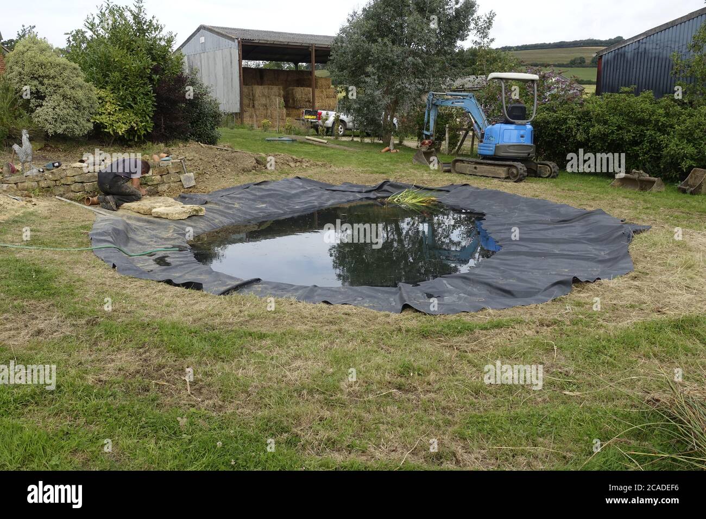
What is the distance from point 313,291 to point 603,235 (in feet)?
15.5

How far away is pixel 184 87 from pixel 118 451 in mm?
13167

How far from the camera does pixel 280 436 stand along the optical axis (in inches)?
134

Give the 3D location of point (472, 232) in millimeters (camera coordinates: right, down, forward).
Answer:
(2113, -474, 9711)

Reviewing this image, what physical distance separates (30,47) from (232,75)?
11.8m

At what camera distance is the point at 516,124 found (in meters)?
13.7

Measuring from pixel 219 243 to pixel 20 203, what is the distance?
353cm

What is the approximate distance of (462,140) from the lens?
1781 centimetres

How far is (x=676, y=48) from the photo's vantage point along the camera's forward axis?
48.2 ft

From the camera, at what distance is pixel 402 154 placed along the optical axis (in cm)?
1825

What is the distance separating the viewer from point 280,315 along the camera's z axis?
534 cm

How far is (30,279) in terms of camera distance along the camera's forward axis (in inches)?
233

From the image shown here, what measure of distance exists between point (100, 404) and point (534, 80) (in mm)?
12592

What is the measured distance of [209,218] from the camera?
1001 cm

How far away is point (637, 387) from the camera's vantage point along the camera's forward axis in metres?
3.99

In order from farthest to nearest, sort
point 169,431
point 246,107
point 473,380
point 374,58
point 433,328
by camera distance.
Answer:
point 246,107
point 374,58
point 433,328
point 473,380
point 169,431

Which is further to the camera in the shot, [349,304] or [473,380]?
[349,304]

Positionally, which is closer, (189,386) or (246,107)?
(189,386)

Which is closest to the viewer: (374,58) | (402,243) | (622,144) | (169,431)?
(169,431)

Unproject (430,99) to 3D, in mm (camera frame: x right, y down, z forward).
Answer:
(2186, -4518, 15547)

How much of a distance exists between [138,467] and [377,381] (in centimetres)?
173

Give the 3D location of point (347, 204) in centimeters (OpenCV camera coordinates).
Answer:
(-12, -118, 1191)

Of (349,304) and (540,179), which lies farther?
(540,179)
